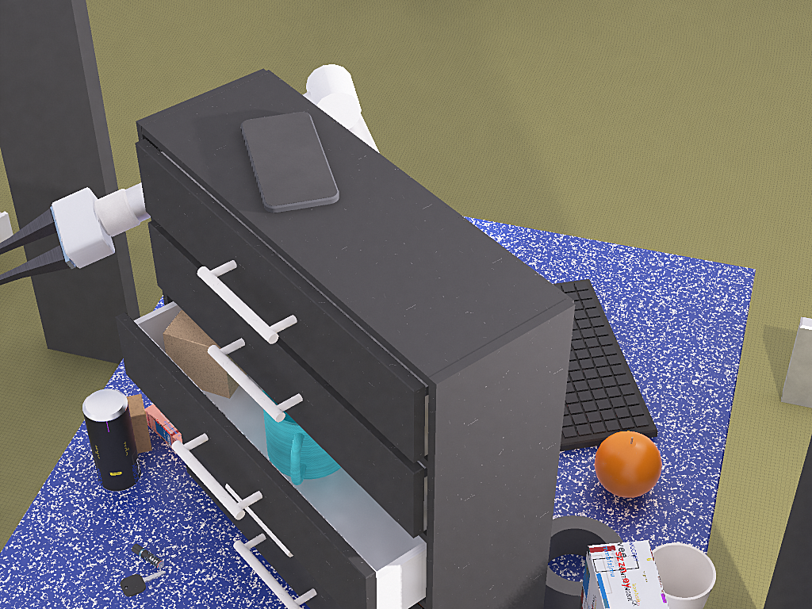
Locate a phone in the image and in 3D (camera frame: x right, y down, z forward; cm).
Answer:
[289,162], at (-11.2, -13.6, 137.0)

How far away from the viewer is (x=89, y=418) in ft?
5.481

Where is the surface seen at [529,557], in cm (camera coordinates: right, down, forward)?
(12.4, 25.5, 143.7)

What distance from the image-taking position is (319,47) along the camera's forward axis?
409.4 cm

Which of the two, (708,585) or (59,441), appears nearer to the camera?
(708,585)

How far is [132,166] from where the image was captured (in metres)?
3.673

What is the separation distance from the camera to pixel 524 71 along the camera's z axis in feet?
13.124

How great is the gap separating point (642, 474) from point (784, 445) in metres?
1.354

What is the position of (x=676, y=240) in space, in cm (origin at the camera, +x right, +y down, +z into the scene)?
(65.3, -15.4, 344.8)

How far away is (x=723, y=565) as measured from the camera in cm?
272.5

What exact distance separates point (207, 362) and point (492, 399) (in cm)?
43.1

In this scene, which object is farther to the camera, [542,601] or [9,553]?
[9,553]

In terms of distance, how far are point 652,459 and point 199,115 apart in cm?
68.3

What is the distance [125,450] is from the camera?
67.42 inches

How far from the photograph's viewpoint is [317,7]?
4.261m

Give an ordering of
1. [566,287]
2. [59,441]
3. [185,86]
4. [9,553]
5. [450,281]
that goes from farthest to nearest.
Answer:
[185,86] > [59,441] > [566,287] > [9,553] > [450,281]

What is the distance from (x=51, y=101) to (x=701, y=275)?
1.303 m

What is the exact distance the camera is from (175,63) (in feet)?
13.233

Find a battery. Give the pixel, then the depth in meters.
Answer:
(147, 556), 1.670 meters
